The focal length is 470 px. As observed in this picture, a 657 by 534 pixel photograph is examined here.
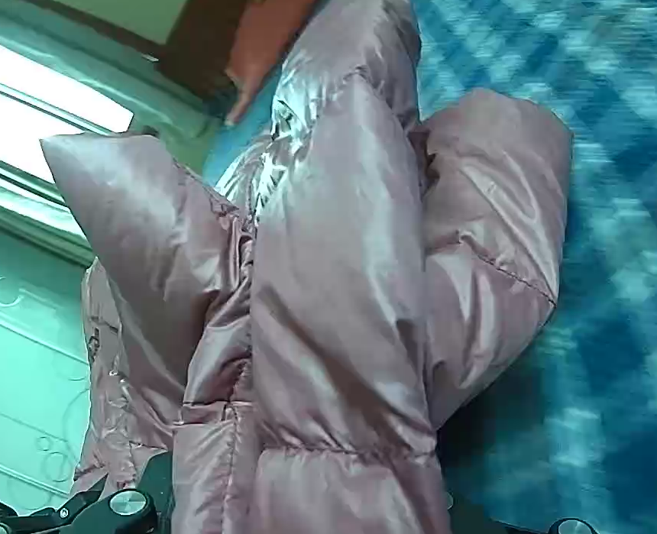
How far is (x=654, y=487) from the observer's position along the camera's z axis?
3.19 inches

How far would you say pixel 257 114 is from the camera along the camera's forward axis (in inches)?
42.21

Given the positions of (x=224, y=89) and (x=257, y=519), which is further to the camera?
(x=224, y=89)

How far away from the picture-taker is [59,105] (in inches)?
80.94

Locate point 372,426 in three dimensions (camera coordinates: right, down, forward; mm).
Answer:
(8, 27, 78)

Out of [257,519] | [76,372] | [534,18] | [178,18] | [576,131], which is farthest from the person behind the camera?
[76,372]

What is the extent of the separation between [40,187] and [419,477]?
2.858m

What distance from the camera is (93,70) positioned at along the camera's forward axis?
1616 mm

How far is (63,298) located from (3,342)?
481 mm

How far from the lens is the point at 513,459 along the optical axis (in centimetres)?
12.3

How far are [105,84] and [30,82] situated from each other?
0.714m

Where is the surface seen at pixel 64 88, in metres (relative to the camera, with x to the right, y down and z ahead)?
(-1.298, -0.928, 1.982)

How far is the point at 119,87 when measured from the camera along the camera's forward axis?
5.508 feet

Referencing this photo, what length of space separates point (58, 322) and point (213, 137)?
4.473ft

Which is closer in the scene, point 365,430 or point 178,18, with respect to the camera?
point 365,430

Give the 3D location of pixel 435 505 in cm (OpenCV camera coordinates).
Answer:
(1.8, 3.9, 6.9)

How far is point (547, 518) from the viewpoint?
0.103 meters

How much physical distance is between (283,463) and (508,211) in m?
0.086

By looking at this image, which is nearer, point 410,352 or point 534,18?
point 410,352

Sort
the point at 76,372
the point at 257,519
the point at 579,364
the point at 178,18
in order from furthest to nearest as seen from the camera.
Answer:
the point at 76,372, the point at 178,18, the point at 579,364, the point at 257,519

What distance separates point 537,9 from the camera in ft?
0.680

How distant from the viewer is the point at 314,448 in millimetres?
77

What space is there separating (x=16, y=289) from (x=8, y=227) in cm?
39.9
